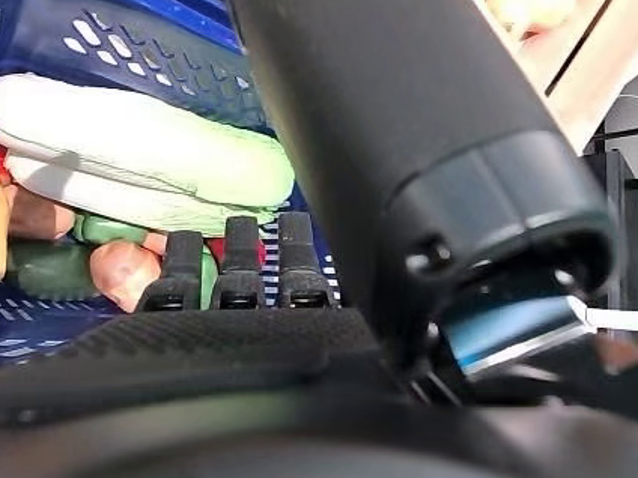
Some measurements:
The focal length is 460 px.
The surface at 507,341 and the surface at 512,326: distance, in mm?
2 mm.
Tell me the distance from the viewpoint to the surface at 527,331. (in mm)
60 mm.
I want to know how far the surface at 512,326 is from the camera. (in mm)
60 mm.
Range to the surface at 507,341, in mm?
60 mm.
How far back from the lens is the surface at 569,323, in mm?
60 mm.
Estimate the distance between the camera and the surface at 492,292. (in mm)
60 mm.
